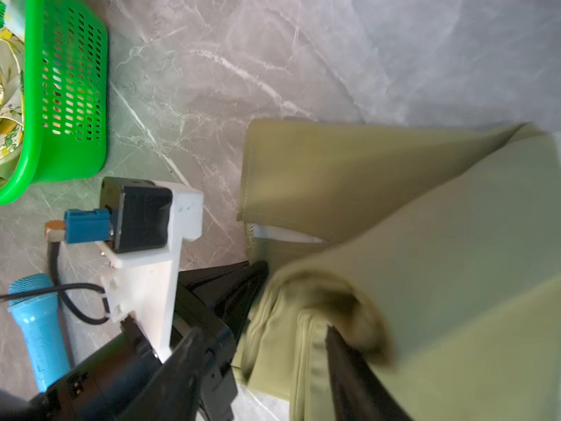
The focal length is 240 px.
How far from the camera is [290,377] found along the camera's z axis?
0.659 feet

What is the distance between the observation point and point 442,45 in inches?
7.44

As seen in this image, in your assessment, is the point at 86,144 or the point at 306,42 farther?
the point at 86,144

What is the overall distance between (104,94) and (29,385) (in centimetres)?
43.0

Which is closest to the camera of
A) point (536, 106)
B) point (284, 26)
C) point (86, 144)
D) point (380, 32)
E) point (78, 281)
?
point (536, 106)

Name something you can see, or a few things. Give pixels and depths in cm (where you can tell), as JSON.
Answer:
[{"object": "light-blue microphone toy", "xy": [37, 328], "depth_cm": 28.7}, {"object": "olive skirt", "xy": [447, 255]}]

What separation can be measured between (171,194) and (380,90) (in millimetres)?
184

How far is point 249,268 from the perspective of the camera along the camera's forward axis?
0.200 m

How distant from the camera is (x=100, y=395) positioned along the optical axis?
0.118m

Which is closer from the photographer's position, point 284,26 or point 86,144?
point 284,26

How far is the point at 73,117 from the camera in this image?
0.783ft

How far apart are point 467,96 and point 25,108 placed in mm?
362

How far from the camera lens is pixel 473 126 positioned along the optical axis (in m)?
0.184

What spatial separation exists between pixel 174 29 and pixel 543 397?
437 millimetres

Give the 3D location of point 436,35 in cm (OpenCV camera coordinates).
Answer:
(12.1, -12.8, 19.0)

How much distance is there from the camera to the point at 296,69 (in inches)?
8.74

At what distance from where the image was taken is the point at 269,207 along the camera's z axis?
0.219m

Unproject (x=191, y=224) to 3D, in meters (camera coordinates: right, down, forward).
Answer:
(-0.050, 0.007, 0.130)
